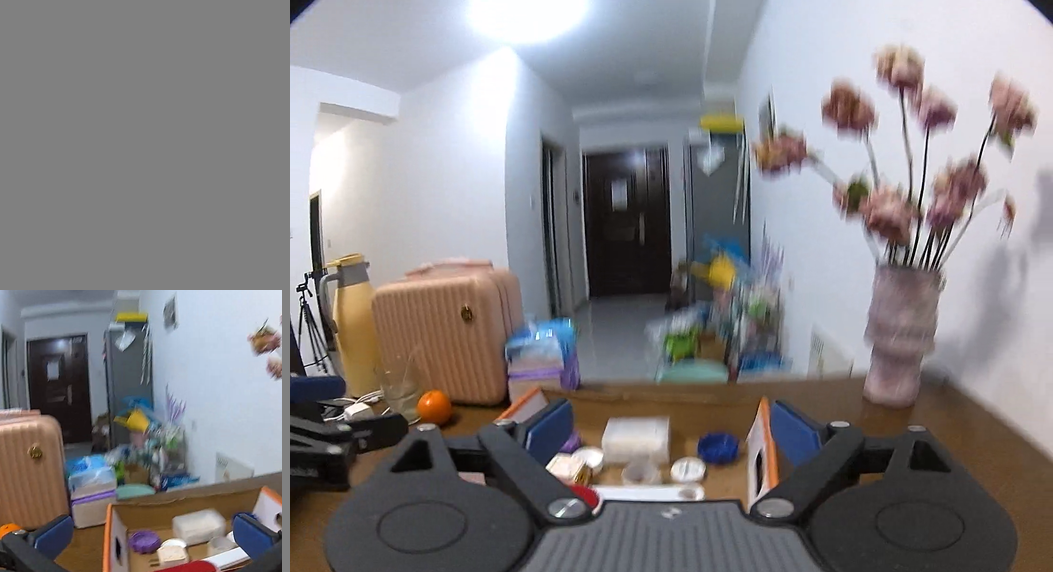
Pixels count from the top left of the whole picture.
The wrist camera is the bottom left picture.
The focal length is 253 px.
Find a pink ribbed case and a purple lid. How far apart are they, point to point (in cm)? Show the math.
Pink ribbed case: pixel (0, 473), depth ≈ 43.2 cm
Purple lid: pixel (144, 540), depth ≈ 43.8 cm
Gap in the image plane ≈ 31.0 cm
Depth gap = 43.8 - 43.2 = 0.6 cm
Distance = √(gap in the image plane² + depth gap²) = √(31.0² + 0.6²) = 31.0 cm
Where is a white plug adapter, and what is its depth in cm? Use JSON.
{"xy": [172, 555], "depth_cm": 37.2}
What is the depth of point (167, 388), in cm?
256.9
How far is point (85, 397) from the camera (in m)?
4.490
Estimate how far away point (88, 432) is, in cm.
466.9
